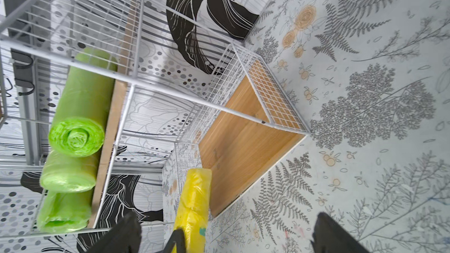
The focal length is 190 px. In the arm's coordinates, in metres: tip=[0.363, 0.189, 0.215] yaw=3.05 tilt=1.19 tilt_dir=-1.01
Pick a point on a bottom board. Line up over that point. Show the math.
Bottom board: pixel (241, 146)
Spot straight below the gripper: (388, 208)
Gap right in the picture ≈ -0.215 m
Gap up in the picture ≈ 0.094 m
Picture right, in the arm's axes = (cos(yaw), sin(yaw)) = (cos(3.05), sin(3.05)) = (-0.996, 0.091)
Picture up, in the arm's axes = (-sin(yaw), cos(yaw)) = (-0.091, -0.996)
Move = gap right × picture right + gap up × picture up = -0.215 × (-0.996, 0.091) + 0.094 × (-0.091, -0.996) = (0.206, -0.113) m
New position = tip + move = (0.363, 0.189) + (0.206, -0.113) = (0.569, 0.076) m
Length of the move = √(0.206² + (-0.113)²) = 0.235 m
Lined up before moving (within 0.02 m)? 0.235 ≥ 0.02, so no
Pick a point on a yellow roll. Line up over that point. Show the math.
Yellow roll: pixel (192, 214)
Spot straight below the gripper: (388, 208)
Gap right in the picture ≈ -0.259 m
Gap up in the picture ≈ -0.022 m
Picture right, in the arm's axes = (cos(yaw), sin(yaw)) = (cos(3.05), sin(3.05)) = (-0.996, 0.091)
Picture up, in the arm's axes = (-sin(yaw), cos(yaw)) = (-0.091, -0.996)
Move = gap right × picture right + gap up × picture up = -0.259 × (-0.996, 0.091) + (-0.022) × (-0.091, -0.996) = (0.260, -0.002) m
New position = tip + move = (0.363, 0.189) + (0.260, -0.002) = (0.623, 0.187) m
Length of the move = √(0.260² + (-0.002)²) = 0.260 m
Lined up before moving (within 0.02 m)? 0.260 ≥ 0.02, so no
